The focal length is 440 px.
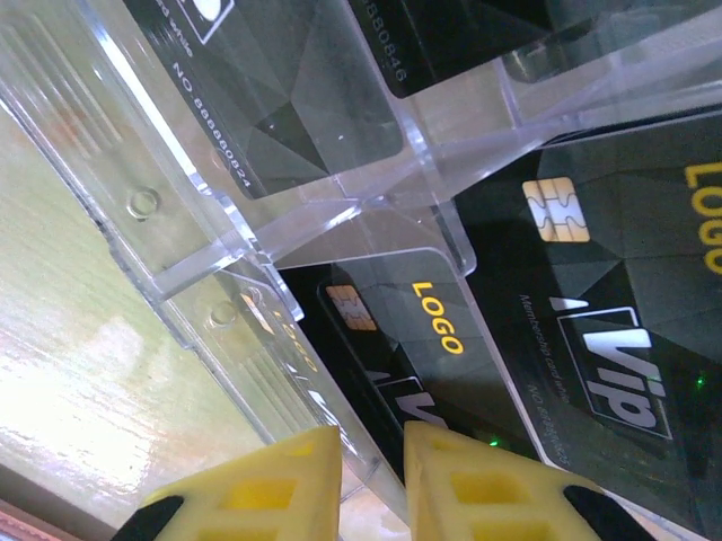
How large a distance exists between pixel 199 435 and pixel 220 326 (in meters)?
0.035

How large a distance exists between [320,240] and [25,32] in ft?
0.284

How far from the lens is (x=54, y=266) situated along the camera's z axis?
111 millimetres

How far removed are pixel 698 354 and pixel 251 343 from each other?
10.8 cm

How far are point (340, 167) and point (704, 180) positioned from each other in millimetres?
49

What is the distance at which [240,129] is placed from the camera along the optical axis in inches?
3.17

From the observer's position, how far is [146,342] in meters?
0.122

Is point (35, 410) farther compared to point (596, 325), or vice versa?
point (35, 410)

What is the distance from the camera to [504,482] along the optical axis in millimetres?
71

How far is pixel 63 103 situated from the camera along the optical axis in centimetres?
10.4

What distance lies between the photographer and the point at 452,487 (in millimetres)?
66

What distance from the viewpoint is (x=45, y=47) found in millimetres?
101

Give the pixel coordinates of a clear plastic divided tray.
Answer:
(169, 225)

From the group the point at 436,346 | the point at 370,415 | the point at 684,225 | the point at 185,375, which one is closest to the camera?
the point at 684,225

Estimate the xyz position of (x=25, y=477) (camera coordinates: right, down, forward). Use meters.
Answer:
(-0.093, 0.057, 0.120)

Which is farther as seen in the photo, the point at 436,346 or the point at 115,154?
the point at 115,154

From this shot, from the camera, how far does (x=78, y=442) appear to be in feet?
0.401

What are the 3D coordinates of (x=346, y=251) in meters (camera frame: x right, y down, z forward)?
(-0.003, -0.003, 0.078)
